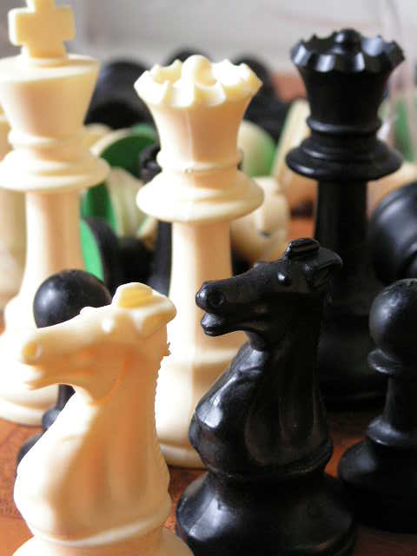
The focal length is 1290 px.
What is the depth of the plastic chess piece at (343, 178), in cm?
28.1
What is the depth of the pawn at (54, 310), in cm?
24.8
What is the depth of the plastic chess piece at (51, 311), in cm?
24.8
